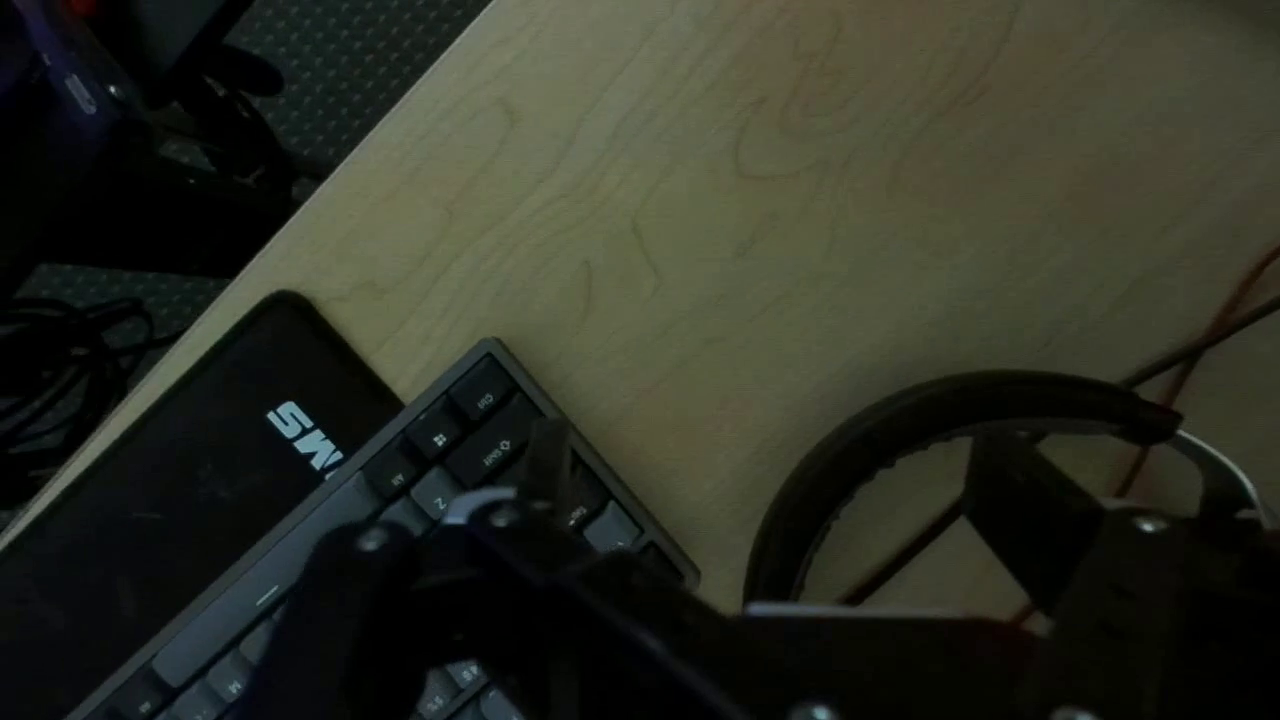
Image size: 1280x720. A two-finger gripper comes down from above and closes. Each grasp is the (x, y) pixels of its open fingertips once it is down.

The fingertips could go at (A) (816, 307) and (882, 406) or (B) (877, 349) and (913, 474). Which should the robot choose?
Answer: B

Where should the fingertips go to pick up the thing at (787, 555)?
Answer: [[875, 360], [918, 464]]

